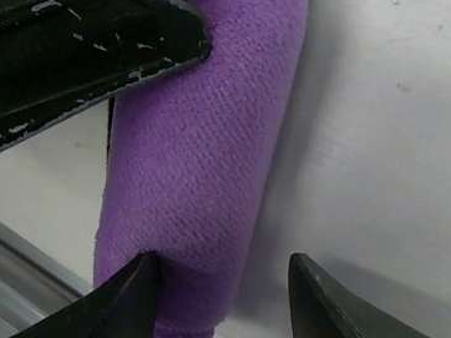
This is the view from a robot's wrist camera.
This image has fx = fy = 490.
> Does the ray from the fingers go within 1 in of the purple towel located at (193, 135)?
No.
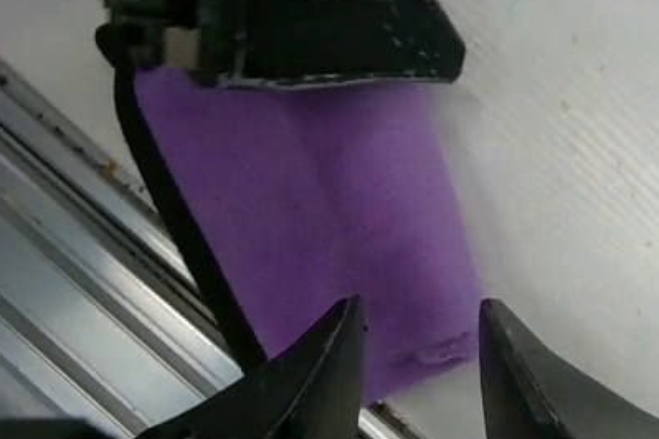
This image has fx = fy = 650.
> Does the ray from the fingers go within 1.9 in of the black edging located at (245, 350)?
No.
